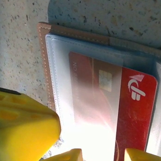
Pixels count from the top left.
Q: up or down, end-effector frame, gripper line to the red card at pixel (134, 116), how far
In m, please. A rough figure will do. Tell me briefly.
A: You need 0.02 m up.
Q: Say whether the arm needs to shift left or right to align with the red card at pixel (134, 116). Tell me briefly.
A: For the red card at pixel (134, 116), it's right.
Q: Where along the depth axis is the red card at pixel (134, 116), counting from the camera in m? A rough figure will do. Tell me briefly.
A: 0.09 m, roughly.
